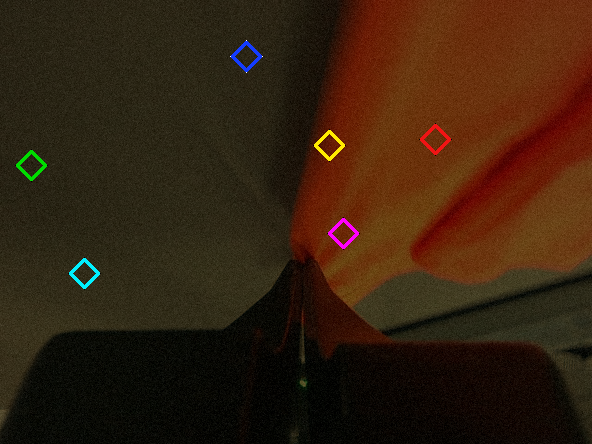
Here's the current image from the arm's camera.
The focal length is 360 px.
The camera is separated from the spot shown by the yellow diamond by 12.6 centimeters.
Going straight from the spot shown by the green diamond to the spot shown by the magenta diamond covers 11.7 centimeters.
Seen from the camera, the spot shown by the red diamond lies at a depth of 13.6 centimeters.
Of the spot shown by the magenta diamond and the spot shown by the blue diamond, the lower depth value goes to the spot shown by the blue diamond.
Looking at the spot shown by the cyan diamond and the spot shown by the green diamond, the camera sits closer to the spot shown by the green diamond.
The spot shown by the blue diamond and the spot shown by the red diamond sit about 8.1 centimeters from each other.
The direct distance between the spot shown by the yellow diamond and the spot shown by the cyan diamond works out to 12.2 centimeters.
